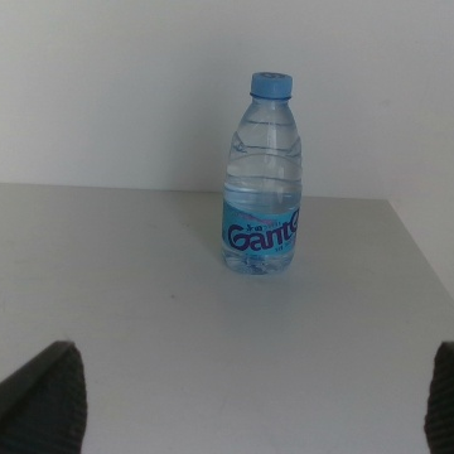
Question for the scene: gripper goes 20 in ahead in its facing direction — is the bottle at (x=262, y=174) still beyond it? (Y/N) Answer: N
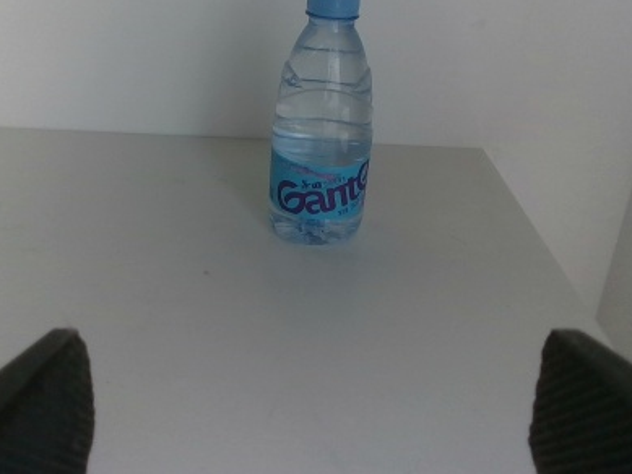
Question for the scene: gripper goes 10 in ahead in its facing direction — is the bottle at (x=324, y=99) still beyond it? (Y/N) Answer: Y
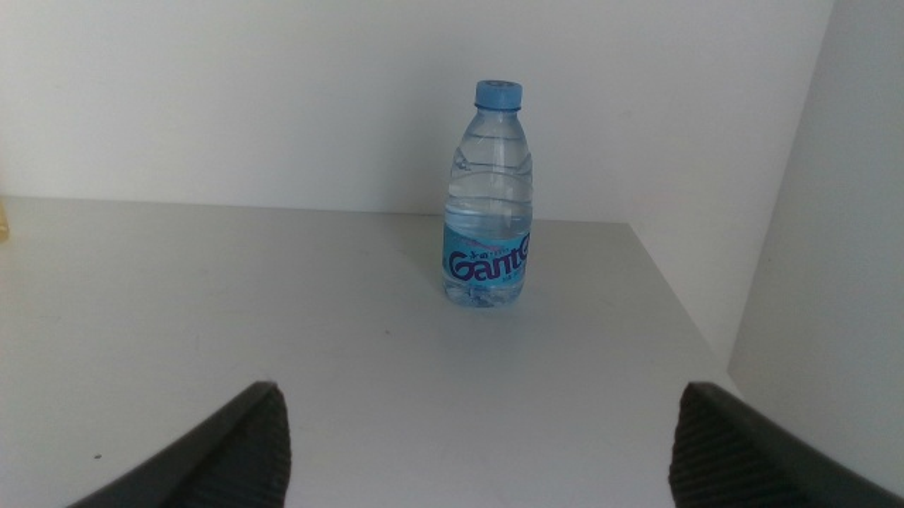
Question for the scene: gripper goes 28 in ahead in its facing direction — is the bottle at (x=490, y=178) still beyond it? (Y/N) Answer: N
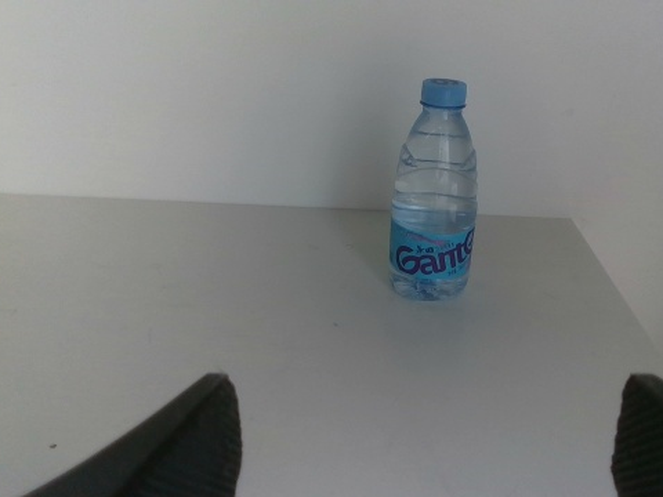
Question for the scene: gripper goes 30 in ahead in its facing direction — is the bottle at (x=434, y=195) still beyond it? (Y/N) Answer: N
